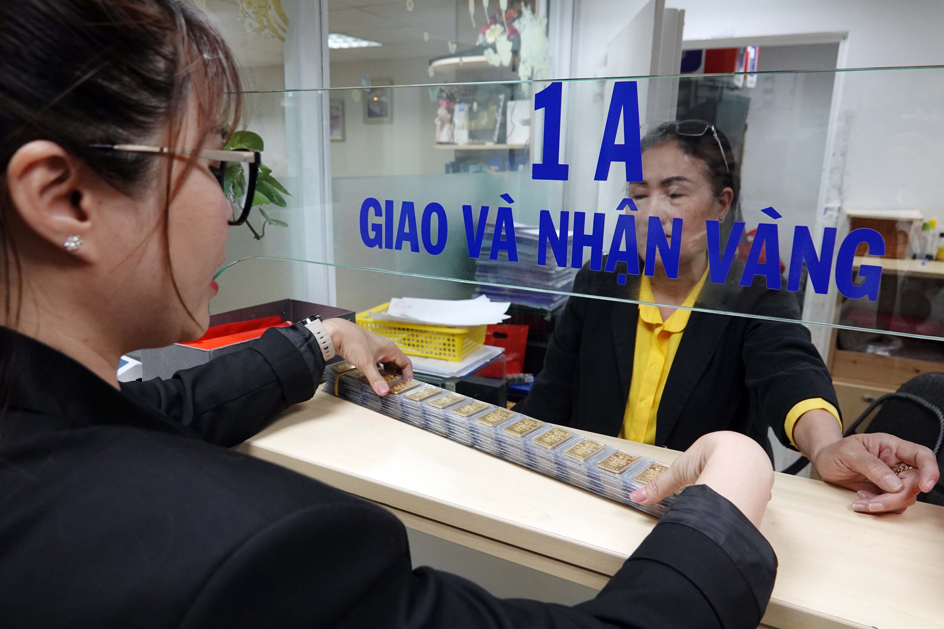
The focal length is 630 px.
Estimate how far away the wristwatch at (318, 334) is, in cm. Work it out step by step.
Edges: (306, 317), (333, 357)
Real span ~ 6.6 cm
Span in the image = sqrt((333 - 306)**2 + (357 - 317)**2) = 48 px
Depth = focal length * real span / span in the image = 630 * 6.6 / 48 = 86.6 cm
